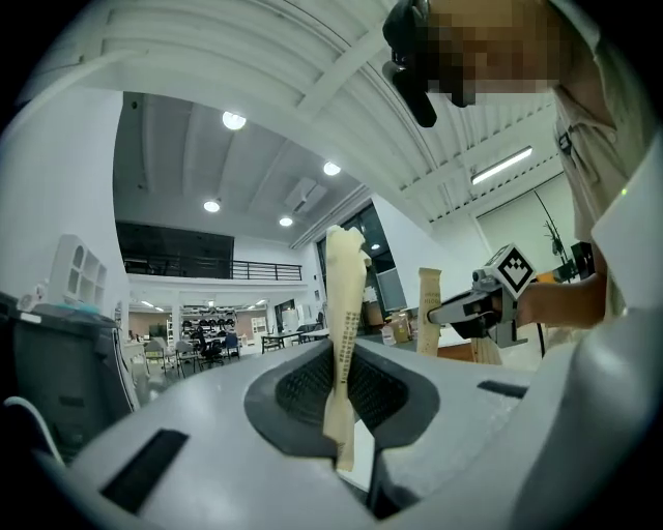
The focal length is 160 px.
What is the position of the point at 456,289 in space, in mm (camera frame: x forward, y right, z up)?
(3204, 2996, -655)

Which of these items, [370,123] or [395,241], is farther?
[395,241]

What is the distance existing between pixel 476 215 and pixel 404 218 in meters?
1.929

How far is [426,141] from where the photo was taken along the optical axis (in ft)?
4.761

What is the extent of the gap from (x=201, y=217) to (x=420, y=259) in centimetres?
800.1

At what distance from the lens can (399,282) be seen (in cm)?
469.3

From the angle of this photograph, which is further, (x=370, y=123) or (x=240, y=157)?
(x=240, y=157)

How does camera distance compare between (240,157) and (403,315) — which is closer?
(403,315)

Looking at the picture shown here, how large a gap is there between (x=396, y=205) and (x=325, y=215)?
4.149 m

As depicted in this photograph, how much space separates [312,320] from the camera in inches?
277.86

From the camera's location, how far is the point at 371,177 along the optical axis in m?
1.676

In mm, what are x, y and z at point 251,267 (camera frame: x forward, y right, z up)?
(6319, -3529, -222)

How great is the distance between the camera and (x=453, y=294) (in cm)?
324.2

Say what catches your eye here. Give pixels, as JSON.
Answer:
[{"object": "paper scrap", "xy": [342, 343]}]

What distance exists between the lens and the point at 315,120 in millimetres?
1026

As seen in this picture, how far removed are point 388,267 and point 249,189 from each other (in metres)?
6.156

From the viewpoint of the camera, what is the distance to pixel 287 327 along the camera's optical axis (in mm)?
8056

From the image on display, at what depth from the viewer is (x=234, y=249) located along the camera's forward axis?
6094 mm
